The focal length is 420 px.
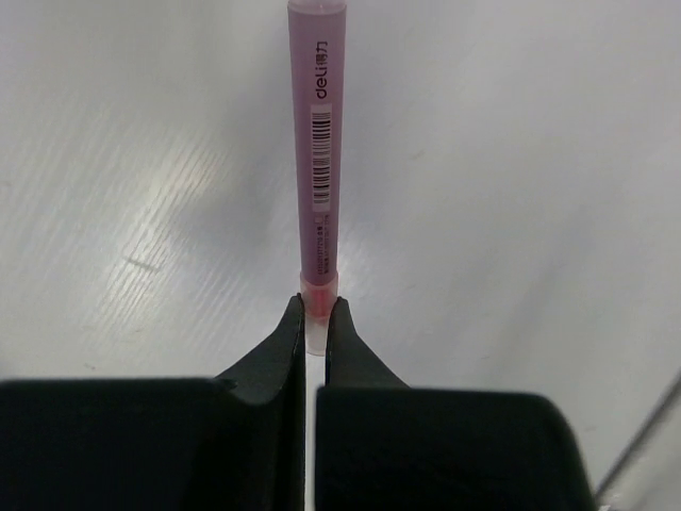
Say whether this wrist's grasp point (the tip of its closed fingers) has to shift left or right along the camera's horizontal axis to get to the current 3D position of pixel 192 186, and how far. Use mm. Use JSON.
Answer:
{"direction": "left", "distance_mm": 74}

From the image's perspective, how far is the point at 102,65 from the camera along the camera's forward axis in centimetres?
20.5

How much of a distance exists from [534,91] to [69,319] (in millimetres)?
306

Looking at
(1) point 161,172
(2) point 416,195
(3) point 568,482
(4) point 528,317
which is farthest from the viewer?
(4) point 528,317

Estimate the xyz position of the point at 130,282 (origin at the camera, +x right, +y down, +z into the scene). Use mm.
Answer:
(-115, 13, 228)

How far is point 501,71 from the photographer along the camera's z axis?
0.25 m

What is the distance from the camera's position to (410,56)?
0.785 feet

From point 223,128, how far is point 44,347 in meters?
0.15

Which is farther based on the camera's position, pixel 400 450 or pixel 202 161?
pixel 202 161

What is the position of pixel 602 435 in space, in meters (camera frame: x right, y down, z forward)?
(0.215, 0.144, 0.335)

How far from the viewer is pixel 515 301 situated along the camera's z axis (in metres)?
0.29

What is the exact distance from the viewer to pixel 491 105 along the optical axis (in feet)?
0.84

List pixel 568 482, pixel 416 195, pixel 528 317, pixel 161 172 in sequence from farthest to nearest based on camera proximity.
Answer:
1. pixel 528 317
2. pixel 416 195
3. pixel 161 172
4. pixel 568 482

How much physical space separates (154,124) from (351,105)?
10.7 cm

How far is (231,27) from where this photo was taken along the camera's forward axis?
8.46 inches

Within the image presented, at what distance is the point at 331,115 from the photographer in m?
0.09

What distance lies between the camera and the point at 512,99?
10.19 inches

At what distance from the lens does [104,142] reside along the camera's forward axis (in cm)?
21.2

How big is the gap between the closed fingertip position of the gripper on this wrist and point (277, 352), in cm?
5.5

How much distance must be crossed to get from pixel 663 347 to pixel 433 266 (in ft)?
0.72

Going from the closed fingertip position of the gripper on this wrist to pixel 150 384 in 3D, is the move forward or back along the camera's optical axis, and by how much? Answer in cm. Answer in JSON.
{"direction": "back", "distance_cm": 11.5}

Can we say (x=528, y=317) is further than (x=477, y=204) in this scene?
Yes

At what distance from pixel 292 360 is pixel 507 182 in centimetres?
22.6

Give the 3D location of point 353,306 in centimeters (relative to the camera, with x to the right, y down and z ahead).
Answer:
(0.9, 3.0, 26.1)

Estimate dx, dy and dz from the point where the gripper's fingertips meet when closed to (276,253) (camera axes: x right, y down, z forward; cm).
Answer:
(-3.1, -2.0, 9.4)

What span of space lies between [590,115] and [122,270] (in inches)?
12.05

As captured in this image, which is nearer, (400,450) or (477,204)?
(400,450)
